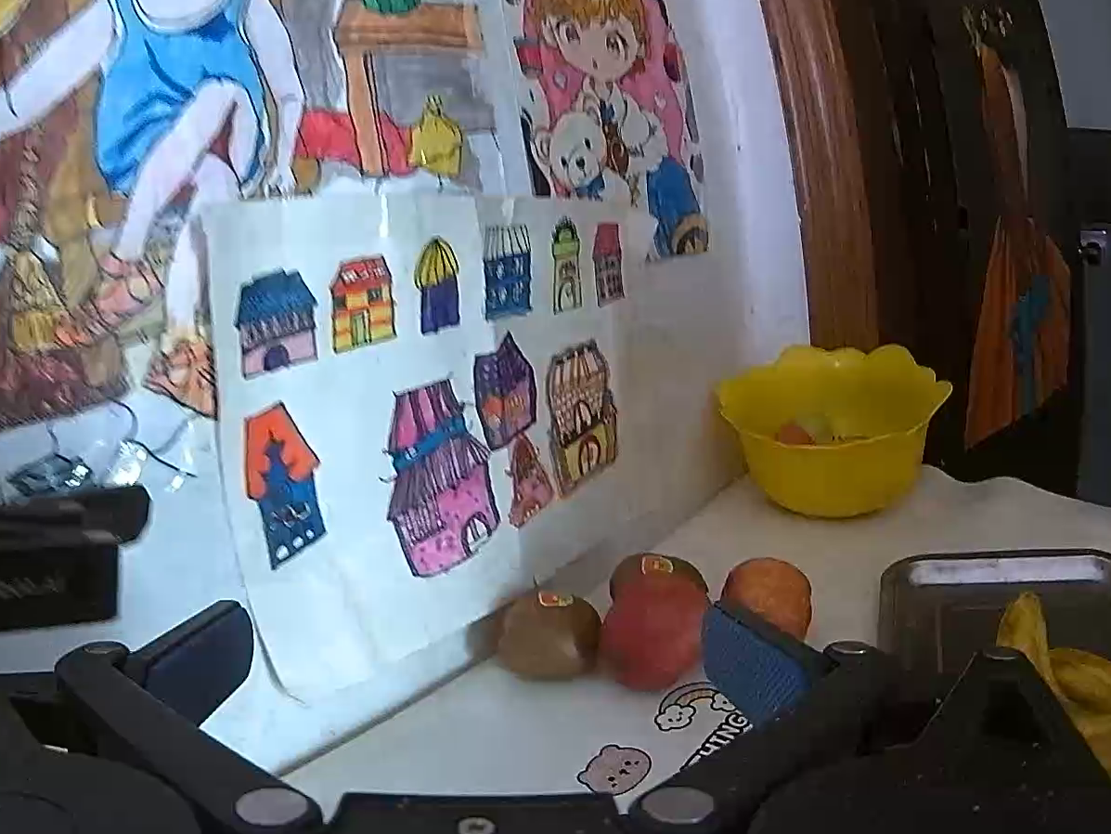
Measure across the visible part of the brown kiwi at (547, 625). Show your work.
Physical size ≈ 5.7 cm
Edge pixels: (543, 681), (550, 590)
Size in the image = √((550 - 543)² + (681 - 590)²) = 91 px
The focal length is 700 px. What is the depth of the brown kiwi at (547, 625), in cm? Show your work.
Distance = focal length · physical size / size in the image = 700 · 5.7 / 91 = 43.8 cm
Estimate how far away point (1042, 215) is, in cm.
90.8
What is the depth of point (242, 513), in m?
0.332
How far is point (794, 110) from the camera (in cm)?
59.6
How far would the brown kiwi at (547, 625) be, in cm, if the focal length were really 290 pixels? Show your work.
Distance = focal length · physical size / size in the image = 290 · 5.7 / 91 = 18.2 cm
